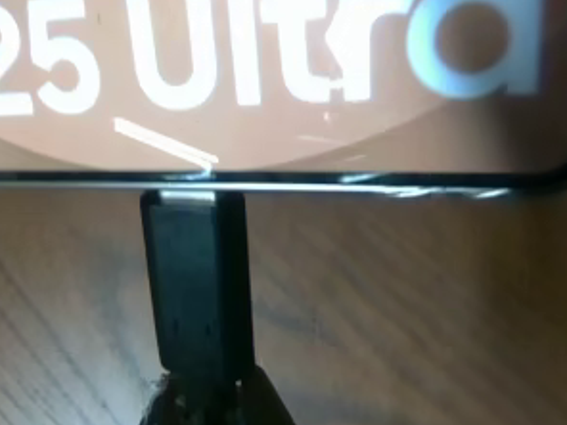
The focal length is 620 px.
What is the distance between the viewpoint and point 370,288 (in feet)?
0.857

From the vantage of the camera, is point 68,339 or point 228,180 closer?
point 228,180

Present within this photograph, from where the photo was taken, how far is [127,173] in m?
0.072

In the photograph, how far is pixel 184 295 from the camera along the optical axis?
0.269 feet

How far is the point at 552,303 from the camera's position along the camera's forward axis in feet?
0.834

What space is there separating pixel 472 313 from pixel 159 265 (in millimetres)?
198

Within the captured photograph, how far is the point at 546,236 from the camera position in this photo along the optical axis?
260mm

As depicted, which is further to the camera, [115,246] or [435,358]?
[115,246]

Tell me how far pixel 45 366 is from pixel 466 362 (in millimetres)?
176

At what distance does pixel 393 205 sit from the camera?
26.8 cm

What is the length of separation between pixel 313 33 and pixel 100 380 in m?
0.235

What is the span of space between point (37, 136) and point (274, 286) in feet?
0.654

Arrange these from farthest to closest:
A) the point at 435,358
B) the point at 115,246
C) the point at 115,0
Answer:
the point at 115,246
the point at 435,358
the point at 115,0

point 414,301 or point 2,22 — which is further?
point 414,301

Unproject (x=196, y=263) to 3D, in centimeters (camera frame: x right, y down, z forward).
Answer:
(-1.1, 0.7, 8.0)

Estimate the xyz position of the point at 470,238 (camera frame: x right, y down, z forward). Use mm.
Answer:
(73, 10, 262)

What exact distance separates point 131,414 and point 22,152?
210 millimetres

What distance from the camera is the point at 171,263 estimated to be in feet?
0.265

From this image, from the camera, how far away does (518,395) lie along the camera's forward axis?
0.814 feet

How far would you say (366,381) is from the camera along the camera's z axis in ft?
0.831

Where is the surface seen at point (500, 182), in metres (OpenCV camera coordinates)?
(0.022, -0.003, 0.066)

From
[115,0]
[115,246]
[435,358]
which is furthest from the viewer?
[115,246]
